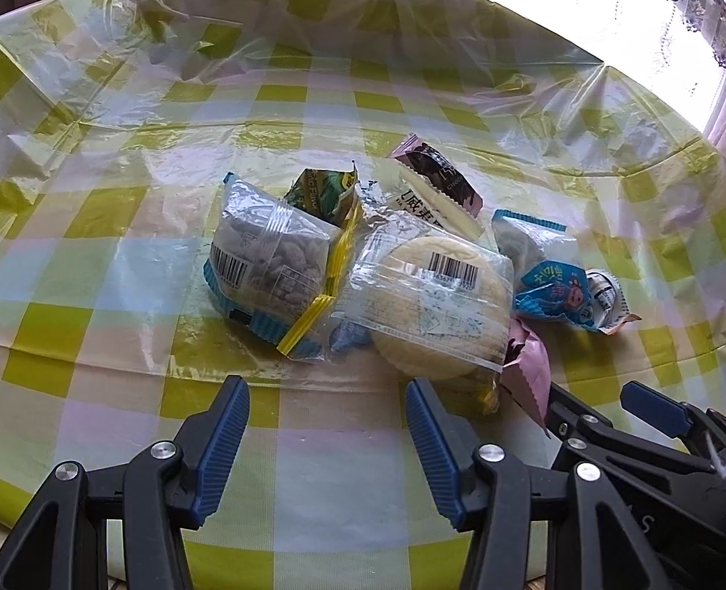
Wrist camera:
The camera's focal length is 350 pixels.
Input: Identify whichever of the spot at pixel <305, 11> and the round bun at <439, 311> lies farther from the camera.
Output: The spot at pixel <305, 11>
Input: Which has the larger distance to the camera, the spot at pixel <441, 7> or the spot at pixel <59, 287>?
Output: The spot at pixel <441, 7>
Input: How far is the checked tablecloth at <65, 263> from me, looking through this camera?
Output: Approx. 16.5 centimetres
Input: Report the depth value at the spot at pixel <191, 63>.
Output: Approx. 33.7 centimetres
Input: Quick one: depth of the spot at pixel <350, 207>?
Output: Approx. 18.9 centimetres
